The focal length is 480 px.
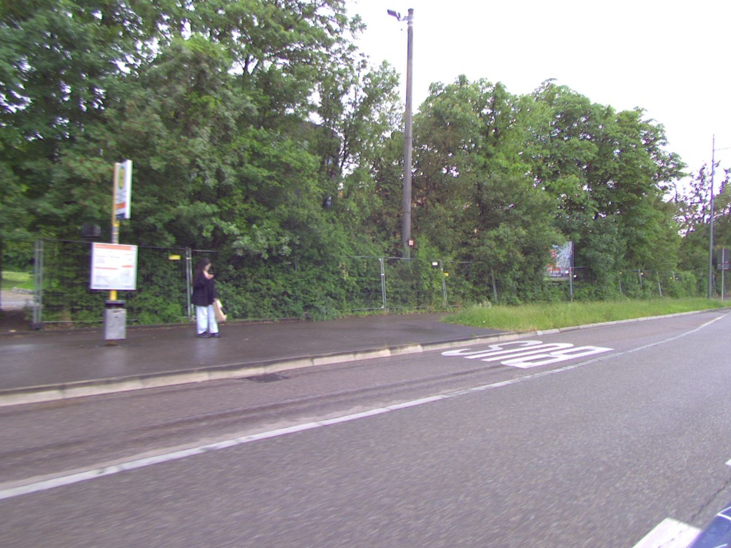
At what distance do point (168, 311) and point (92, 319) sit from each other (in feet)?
5.74

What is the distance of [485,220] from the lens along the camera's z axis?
2666 centimetres

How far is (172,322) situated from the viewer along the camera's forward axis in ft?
39.6

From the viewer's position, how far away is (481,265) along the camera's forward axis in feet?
71.1

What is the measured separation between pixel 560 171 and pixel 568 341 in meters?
20.9

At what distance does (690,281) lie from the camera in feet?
131

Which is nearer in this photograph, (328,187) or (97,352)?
(97,352)

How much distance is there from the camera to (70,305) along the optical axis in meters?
12.5

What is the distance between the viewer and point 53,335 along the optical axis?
32.1 feet

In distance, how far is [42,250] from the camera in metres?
10.4

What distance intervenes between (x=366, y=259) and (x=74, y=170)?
9632 mm

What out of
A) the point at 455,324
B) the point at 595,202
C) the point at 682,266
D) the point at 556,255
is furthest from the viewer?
the point at 682,266

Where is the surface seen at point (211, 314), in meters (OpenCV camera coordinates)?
(-3.39, 0.86, 10.51)

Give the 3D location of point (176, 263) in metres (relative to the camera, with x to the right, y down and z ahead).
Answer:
(-5.32, -0.28, 13.36)

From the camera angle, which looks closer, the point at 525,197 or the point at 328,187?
the point at 328,187

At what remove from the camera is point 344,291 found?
1615 cm

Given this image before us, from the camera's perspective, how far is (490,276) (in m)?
22.0

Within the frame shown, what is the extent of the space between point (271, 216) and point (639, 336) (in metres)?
10.7

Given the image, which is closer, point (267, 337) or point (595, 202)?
point (267, 337)

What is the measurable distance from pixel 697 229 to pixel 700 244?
2093mm

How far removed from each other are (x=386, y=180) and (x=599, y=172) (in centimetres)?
1610

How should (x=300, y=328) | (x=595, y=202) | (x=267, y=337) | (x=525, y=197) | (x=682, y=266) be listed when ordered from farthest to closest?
(x=682, y=266) > (x=595, y=202) > (x=525, y=197) > (x=300, y=328) > (x=267, y=337)

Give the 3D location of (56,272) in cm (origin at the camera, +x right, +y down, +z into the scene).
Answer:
(-709, -3, 1082)
